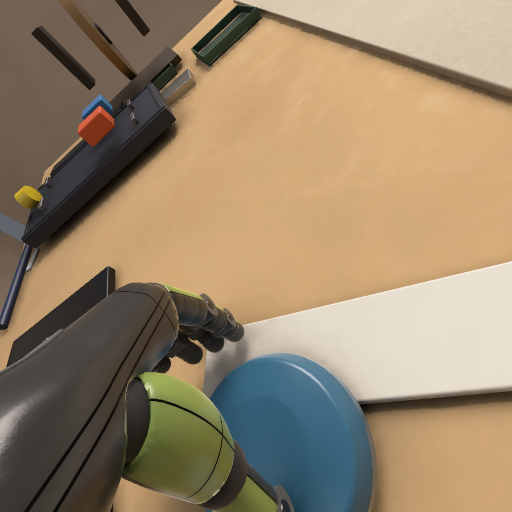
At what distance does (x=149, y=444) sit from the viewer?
0.083 m

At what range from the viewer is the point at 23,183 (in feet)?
5.833

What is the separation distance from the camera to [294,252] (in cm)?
24.9

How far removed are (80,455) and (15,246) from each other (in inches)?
93.20

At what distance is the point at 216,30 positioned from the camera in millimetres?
649

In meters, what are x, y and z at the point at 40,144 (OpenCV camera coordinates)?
(-1.176, -0.609, 1.692)

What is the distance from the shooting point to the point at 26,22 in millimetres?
1388

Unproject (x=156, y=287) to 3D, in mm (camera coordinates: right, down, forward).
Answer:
(-42, 13, 132)

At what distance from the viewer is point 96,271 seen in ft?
1.358

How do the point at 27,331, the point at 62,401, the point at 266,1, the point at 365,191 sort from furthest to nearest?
the point at 266,1, the point at 27,331, the point at 365,191, the point at 62,401

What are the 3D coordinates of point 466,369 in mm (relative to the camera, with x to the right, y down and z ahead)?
(100, 54, 147)

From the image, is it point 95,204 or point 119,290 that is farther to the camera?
point 95,204

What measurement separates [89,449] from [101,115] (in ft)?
1.772

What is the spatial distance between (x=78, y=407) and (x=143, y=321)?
4.0 cm

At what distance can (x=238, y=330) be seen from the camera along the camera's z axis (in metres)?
0.207

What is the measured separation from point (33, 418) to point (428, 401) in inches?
6.48

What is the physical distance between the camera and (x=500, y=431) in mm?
136

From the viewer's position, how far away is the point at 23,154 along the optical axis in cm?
169.1

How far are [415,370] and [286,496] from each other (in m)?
0.085

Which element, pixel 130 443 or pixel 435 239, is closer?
pixel 130 443

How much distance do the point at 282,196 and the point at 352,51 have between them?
206 millimetres

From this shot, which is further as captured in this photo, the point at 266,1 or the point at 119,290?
the point at 266,1

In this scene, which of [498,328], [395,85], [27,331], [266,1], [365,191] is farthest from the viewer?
[266,1]
